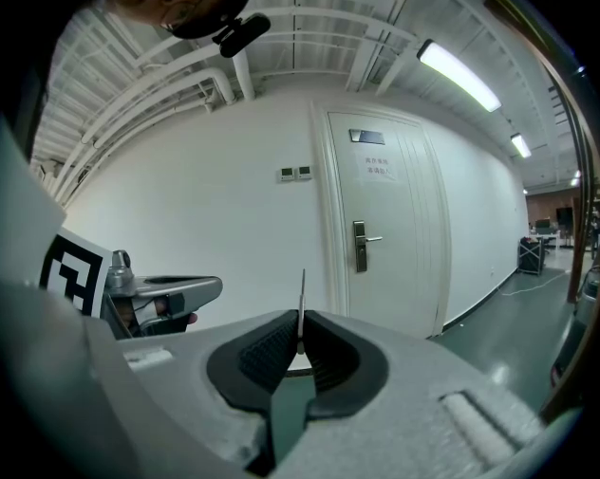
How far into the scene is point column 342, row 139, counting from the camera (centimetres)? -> 84.2
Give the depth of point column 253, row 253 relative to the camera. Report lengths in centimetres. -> 83.5
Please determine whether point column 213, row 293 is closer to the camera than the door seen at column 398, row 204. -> yes
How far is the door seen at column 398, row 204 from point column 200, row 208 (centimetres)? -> 132.5
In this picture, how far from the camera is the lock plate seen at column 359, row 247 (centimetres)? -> 85.6
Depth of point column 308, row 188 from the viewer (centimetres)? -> 83.7
